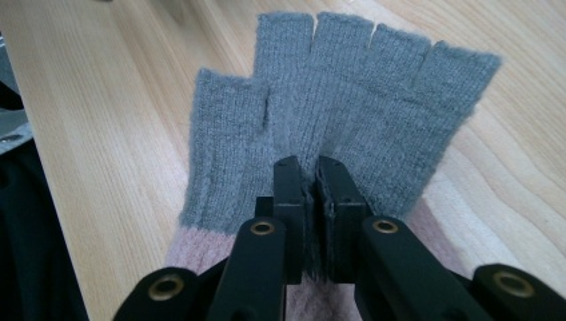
* **sensor-to-pink cuff at (192,246) distance:** 0.155 m
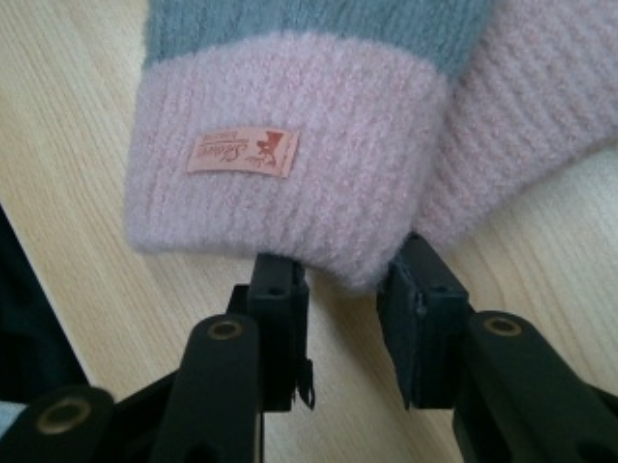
* **sensor-to-point at (435,60) distance:** 0.093 m
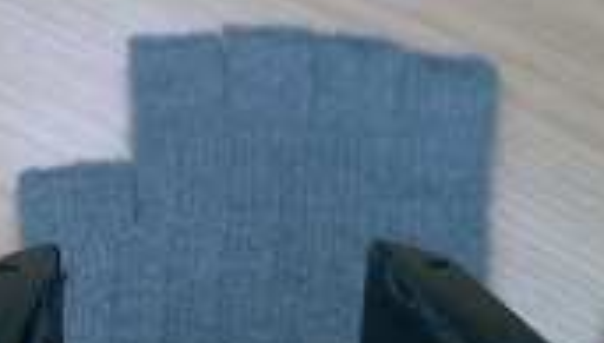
* **sensor-to-point at (566,224) distance:** 0.193 m
